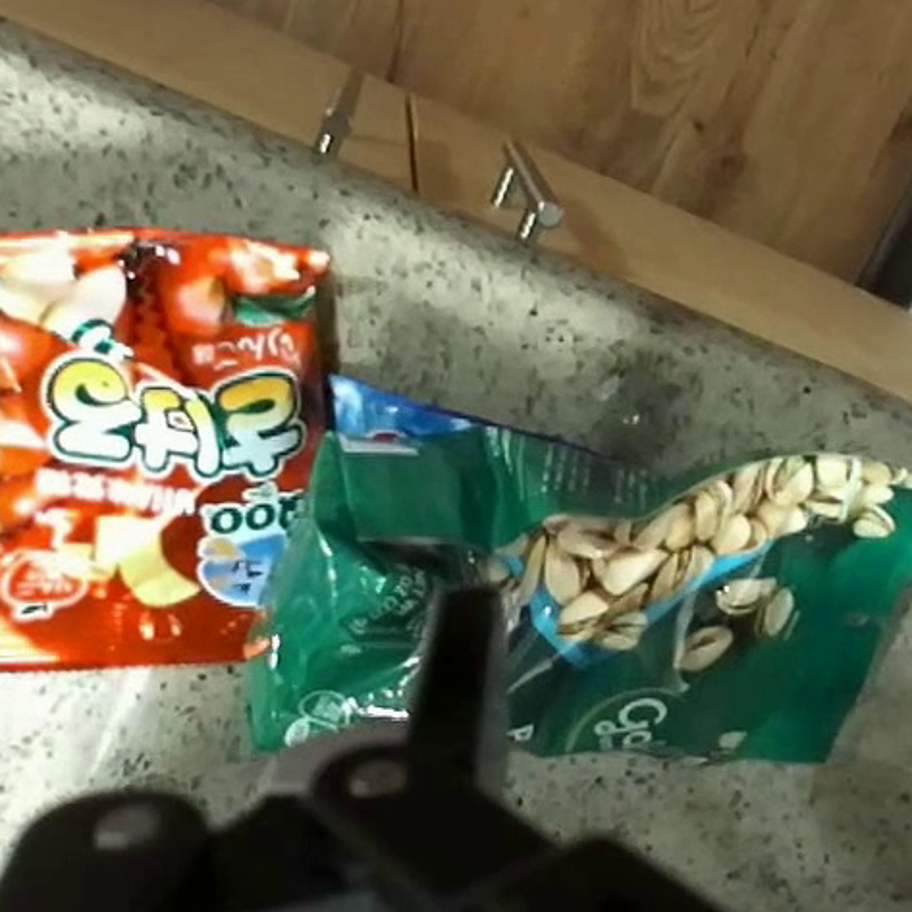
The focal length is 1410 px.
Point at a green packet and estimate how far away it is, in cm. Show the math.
Location: (704, 585)
Edges: (603, 748), (610, 459)
Apparent size = sqrt((610 - 603)**2 + (748 - 459)**2) = 289 px
Real size ~ 9.1 cm
Depth = focal length * real size / apparent size = 1410 * 9.1 / 289 = 44.4 cm
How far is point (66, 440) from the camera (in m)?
0.40
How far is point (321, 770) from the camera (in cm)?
11.7
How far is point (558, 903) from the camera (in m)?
0.09
